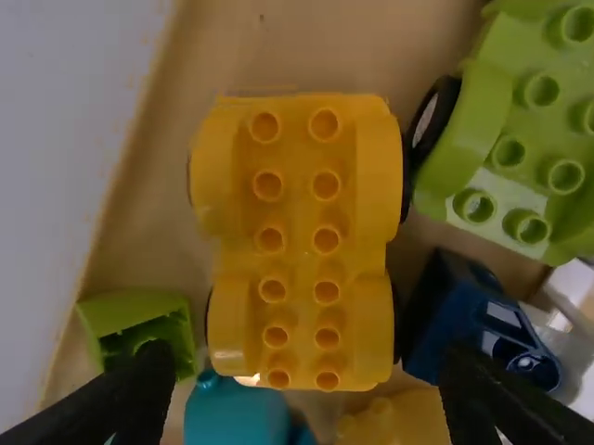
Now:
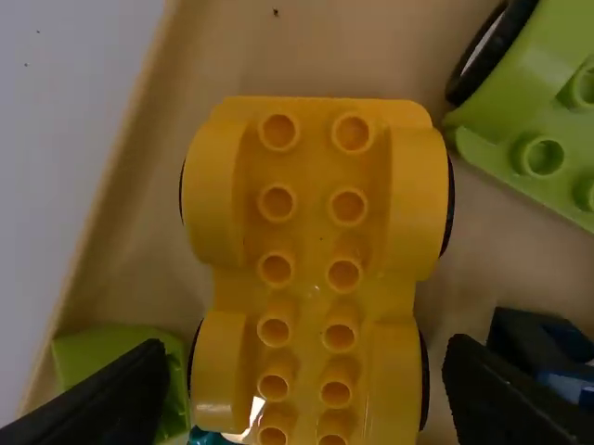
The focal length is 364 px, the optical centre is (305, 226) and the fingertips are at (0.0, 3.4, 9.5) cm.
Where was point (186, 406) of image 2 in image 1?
[193, 355]
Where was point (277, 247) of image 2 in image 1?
[271, 221]
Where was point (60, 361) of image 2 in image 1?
[88, 318]
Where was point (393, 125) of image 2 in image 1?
[359, 116]
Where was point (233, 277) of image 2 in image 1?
[236, 249]
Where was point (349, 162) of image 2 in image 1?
[324, 149]
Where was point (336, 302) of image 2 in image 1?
[322, 263]
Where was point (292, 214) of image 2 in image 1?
[281, 194]
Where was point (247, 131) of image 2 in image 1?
[239, 128]
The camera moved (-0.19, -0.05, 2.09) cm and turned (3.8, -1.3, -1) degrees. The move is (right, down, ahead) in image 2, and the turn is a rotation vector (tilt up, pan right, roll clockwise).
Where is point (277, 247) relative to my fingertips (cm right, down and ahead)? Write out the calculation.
Same point in image 1: (271, 221)
Lens distortion: small
Corrected for the turn = (271, 221) rotated by (-3.8, 1.3, 1) degrees = (279, 245)
Shift in x = 279 - 277 = 2 px, too small to triangulate
Depth by eye: about 8.3 cm
Right of the camera = (x - centre x) * depth / focal length = (277 - 305) * 8.3 / 364 = -0.6 cm
Down from the camera = (y - centre y) * depth / focal length = (247 - 226) * 8.3 / 364 = 0.5 cm
Offset = (right, down, depth) - fingertips = (-0.6, 0.5, 8.3) - (0.0, 3.4, 9.5) = (-0.6, -2.9, -1.2) cm
If I closed now, would that point be between the fingertips? no
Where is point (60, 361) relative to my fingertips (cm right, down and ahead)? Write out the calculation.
Same point in image 1: (88, 318)
Lens distortion: small
Corrected for the turn = (88, 318) rotated by (-3.8, 1.3, 1) degrees = (93, 339)
Shift in x = 93 - 60 = 33 px
Pixels from centre = 93 - 305 = -212 px
Depth = (focal length * move right - pixels from centre * move ahead) / shift = (364 * (-0.19) - (-212) * 2.09) / 33 = (-69.16 - (-443.08)) / 33 = 373.92 / 33 = 11.3 cm
Right of the camera = (x - centre x) * depth / focal length = (60 - 305) * 11.3 / 364 = -7.6 cm
Down from the camera = (y - centre y) * depth / focal length = (361 - 226) * 11.3 / 364 = 4.2 cm
Offset = (right, down, depth) - fingertips = (-7.6, 4.2, 11.3) - (0.0, 3.4, 9.5) = (-7.6, 0.8, 1.8) cm
If I closed now, would that point be between the fingertips? no
